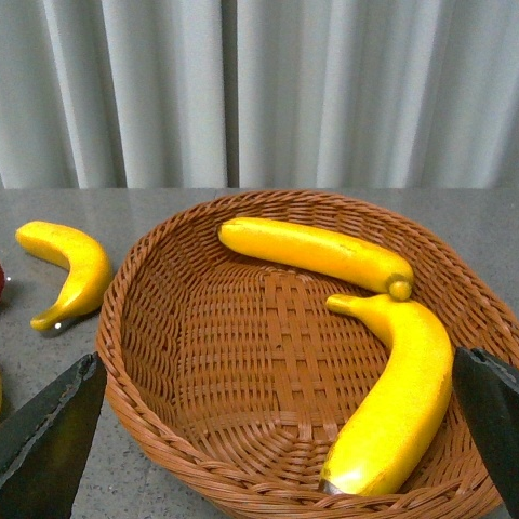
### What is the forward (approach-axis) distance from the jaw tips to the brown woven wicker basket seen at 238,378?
Approximately 5.5 inches.

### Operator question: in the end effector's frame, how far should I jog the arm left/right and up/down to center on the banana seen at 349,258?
Move the gripper 3.6 inches right and 4.3 inches down.

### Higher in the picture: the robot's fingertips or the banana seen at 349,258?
In the picture, the banana seen at 349,258 appears higher than the robot's fingertips.

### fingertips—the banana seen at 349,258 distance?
11.0 inches.

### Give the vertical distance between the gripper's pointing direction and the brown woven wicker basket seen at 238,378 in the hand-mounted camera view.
Just 5.7 inches down.

